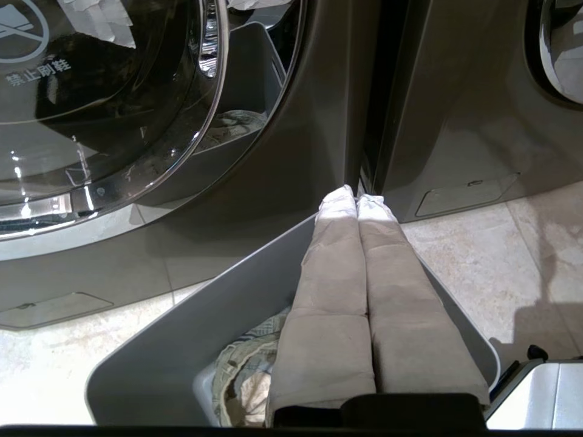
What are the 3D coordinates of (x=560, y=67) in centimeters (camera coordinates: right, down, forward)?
(27.1, -15.3, 37.9)

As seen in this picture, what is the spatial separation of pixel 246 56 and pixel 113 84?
0.10m

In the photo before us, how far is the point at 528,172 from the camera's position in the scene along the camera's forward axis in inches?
24.66

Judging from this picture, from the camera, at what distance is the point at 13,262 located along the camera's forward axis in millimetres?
464

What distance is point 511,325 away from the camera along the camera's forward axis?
26.31 inches

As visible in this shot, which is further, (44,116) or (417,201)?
(417,201)

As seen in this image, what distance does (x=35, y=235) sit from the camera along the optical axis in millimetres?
401

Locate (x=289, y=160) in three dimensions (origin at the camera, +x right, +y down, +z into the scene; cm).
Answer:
(-0.1, -6.8, 47.2)

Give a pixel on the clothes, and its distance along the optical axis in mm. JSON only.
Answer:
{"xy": [243, 370], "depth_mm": 630}

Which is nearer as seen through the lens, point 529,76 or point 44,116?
point 44,116

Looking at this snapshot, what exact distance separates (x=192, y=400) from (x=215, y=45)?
0.54 m

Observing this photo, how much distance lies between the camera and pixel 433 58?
0.37m

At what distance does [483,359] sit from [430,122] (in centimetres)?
27.0

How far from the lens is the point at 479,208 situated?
75.3cm

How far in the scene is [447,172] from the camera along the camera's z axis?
0.57 m

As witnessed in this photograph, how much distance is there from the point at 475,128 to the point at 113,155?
40.6 cm

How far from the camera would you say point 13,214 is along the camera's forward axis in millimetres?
388

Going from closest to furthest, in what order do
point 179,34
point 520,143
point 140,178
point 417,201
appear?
point 179,34 < point 140,178 < point 520,143 < point 417,201
